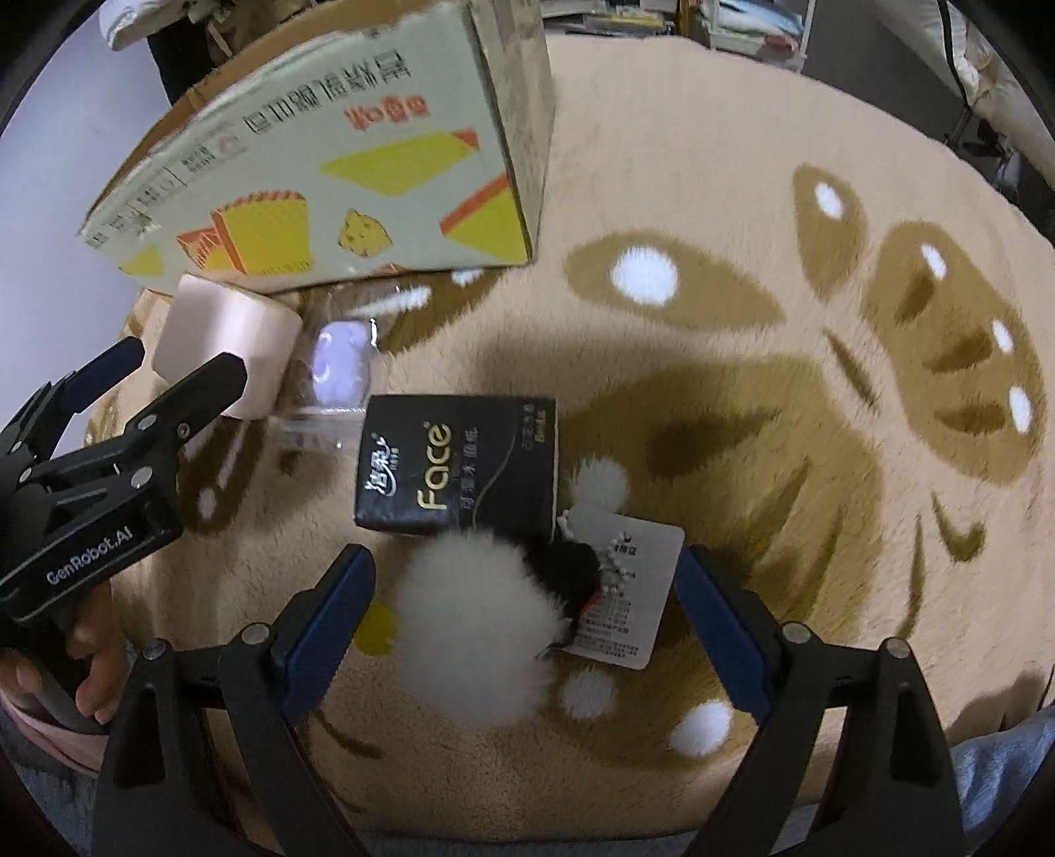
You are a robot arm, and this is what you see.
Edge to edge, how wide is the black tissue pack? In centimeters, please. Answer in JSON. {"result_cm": 4.1}
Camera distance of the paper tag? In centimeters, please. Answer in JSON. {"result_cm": 12.6}
